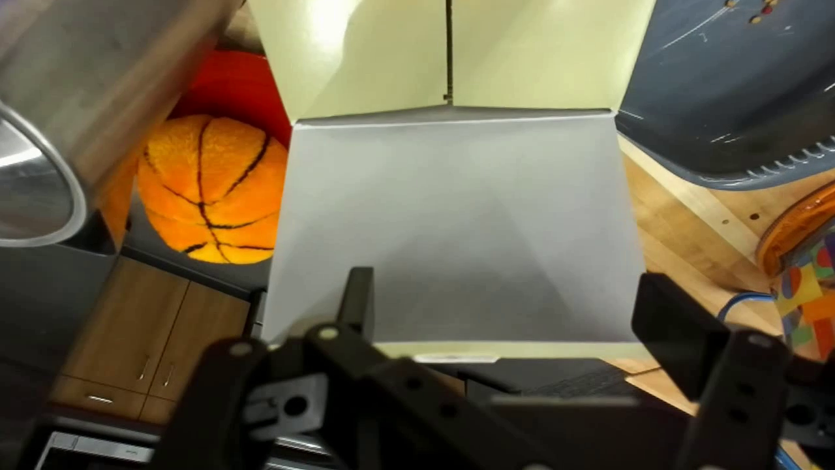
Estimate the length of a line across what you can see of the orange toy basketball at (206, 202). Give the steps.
Actual size: about 12.5 cm
Edges: (198, 259), (219, 117)
Apparent size = sqrt((219 - 198)^2 + (259 - 117)^2) = 144 px
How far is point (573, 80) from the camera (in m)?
0.210
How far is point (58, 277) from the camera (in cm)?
194.1
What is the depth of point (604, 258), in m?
0.191
